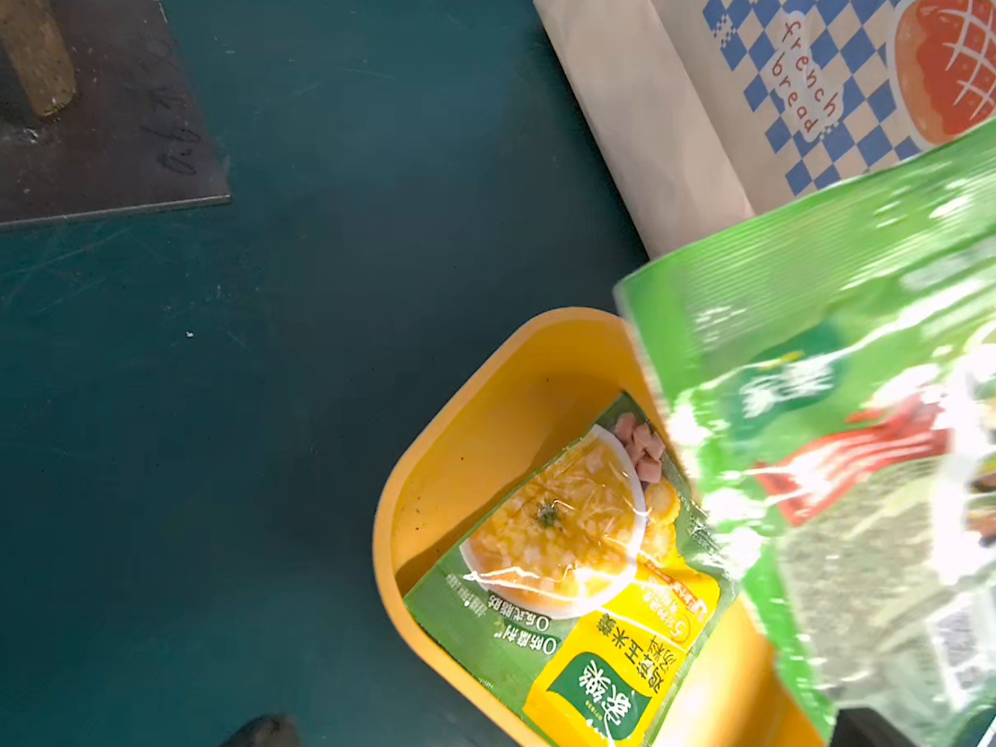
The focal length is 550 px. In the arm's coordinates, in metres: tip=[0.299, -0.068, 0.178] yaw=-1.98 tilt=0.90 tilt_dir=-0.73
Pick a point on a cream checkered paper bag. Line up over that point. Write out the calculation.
Cream checkered paper bag: pixel (795, 25)
Where the gripper would land: (449, 660)
Gap right in the image: about 0.124 m
Gap up in the image: about 0.253 m
Image right, in the arm's axes = (cos(yaw), sin(yaw)) = (cos(-1.98), sin(-1.98)) = (-0.398, -0.917)
Image up, in the arm's axes = (-sin(yaw), cos(yaw)) = (0.917, -0.398)
Move = gap right * image right + gap up * image up = 0.124 * (-0.398, -0.917) + 0.253 * (0.917, -0.398) = (0.183, -0.214) m
Goal = tip + move = (0.299, -0.068) + (0.183, -0.214) = (0.482, -0.282) m
Distance to move = sqrt(0.183^2 + (-0.214)^2) = 0.282 m
Already lined up (within 0.02 m)? 0.282 >= 0.02, so no
